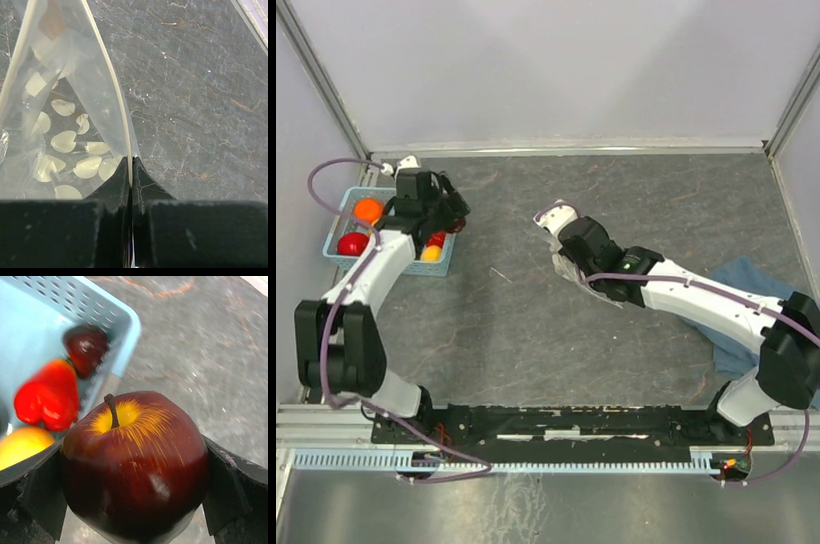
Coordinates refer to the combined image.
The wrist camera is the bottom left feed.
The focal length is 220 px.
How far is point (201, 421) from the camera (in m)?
0.34
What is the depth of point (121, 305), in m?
0.20
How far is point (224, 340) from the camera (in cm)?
35.6
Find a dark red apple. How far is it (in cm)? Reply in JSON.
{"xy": [135, 472], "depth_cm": 8.0}
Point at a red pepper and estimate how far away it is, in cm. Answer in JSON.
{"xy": [48, 396], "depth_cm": 20.5}
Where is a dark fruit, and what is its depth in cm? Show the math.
Position in the image: (85, 346)
Edge pixels: (77, 326), (97, 365)
Span in the image = sqrt((97 - 77)^2 + (365 - 326)^2) = 44 px
Real span ≈ 4.7 cm
Depth = focal length * real span / span in the image = 220 * 4.7 / 44 = 23.5 cm
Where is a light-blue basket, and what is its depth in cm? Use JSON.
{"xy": [117, 318], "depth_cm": 22.2}
